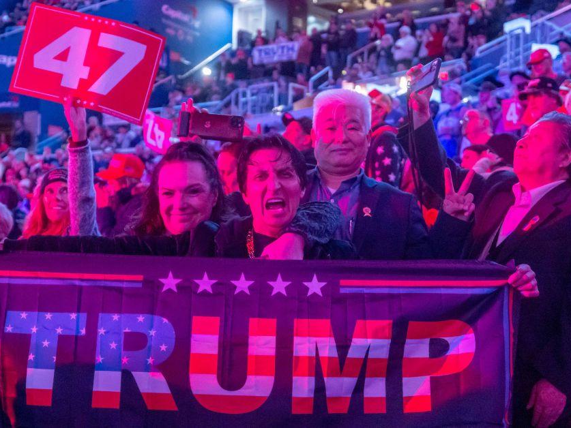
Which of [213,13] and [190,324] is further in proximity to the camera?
[213,13]

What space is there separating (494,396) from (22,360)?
162 centimetres

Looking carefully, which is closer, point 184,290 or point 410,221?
point 184,290

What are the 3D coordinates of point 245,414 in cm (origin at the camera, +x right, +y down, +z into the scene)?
(-13, 67, 246)

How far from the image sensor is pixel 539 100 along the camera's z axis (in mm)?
5028

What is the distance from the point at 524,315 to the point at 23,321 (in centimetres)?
187

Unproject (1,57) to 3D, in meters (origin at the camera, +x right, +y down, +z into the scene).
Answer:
(-10.18, -5.60, 25.97)

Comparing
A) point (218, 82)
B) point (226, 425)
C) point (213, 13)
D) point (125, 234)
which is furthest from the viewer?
point (213, 13)

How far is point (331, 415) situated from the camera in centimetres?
248

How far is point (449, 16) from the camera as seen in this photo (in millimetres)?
17040

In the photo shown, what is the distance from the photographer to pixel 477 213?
3.35 metres

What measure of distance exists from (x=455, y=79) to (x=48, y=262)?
12.1 metres

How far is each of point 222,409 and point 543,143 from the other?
1.73 meters

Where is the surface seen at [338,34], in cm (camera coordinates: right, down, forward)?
(140, -474, 1942)

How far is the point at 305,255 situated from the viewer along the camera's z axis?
2644mm

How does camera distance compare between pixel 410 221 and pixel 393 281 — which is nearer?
pixel 393 281

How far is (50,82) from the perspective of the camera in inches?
145

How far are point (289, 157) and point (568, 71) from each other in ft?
22.5

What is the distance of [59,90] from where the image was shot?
3695 mm

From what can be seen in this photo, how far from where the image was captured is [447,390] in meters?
2.54

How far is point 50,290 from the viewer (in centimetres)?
252

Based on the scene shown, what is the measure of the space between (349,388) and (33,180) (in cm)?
1172

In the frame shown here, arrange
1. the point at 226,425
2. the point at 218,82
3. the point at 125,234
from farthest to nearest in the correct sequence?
the point at 218,82 → the point at 125,234 → the point at 226,425
